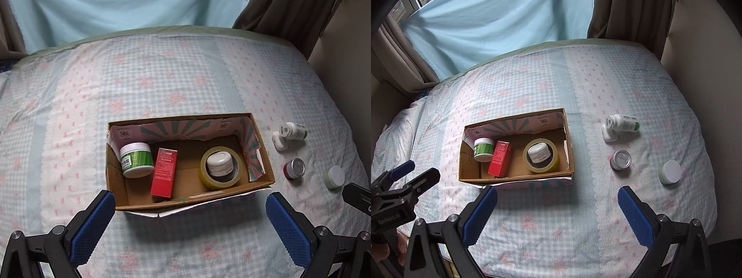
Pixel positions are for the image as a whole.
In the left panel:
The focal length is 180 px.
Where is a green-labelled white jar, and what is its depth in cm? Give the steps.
Pixel: (136, 159)
Opposite edges: (120, 163), (152, 157)
Size in pixels = sqrt((152 - 120)^2 + (163 - 157)^2) = 33 px
True size ≈ 6.6 cm
Distance from the camera = focal length * true size / size in pixels = 180 * 6.6 / 33 = 36.0 cm
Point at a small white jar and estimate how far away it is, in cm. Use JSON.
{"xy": [219, 163], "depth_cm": 37.1}
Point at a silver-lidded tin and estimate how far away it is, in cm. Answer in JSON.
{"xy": [295, 168], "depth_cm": 41.5}
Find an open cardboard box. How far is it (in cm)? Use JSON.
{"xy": [264, 165], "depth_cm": 35.1}
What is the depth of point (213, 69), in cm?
56.4
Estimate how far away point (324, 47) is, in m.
0.70
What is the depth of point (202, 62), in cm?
57.3
